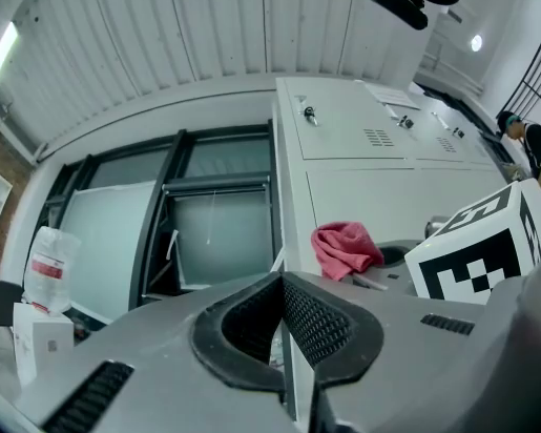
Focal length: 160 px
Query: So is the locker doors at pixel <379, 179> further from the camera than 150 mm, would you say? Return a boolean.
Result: true
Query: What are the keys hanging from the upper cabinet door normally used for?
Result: They are used to lock and unlock the cabinet door.
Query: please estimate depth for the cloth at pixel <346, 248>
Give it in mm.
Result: Looks like 149 mm.
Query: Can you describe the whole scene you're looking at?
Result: I'm looking up past my grey gripper in a bright room with a ribbed white ceiling, dark-framed windows and a bank of white metal cabinets. A crumpled reddish-pink cloth and a white cube with black markings are on the right, and a white bag sits on the left. Someone is partly visible at the far right edge.
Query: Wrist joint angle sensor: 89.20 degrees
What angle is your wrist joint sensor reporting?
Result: My wrist joint sensor is reporting 89.20 degrees.
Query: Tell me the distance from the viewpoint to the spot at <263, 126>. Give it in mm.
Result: The spot at <263, 126> sits about 1448 mm away.
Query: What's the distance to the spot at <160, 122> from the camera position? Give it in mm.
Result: I'd estimate 1319 mm.
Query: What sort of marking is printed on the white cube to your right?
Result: Black-and-white square fiducial patterns
